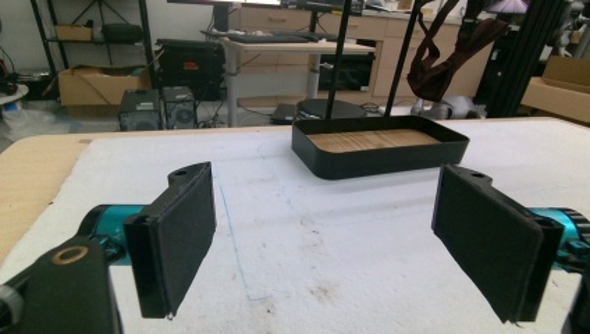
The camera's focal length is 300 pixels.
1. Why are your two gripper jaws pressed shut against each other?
They aren't shut; the two jaws are wide apart.
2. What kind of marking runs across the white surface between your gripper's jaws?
A thin blue line is drawn on it.
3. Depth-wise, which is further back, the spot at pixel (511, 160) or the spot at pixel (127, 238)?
the spot at pixel (511, 160)
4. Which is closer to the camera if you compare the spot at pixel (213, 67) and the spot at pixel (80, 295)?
the spot at pixel (80, 295)
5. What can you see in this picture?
A black-jawed gripper is open above a white-covered table, with a dark item hanging from a black stand and a cluttered workspace with boxes and cabinets behind.
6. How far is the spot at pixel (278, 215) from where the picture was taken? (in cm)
approximately 24.9 cm
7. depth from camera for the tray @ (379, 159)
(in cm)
approximately 31.4 cm
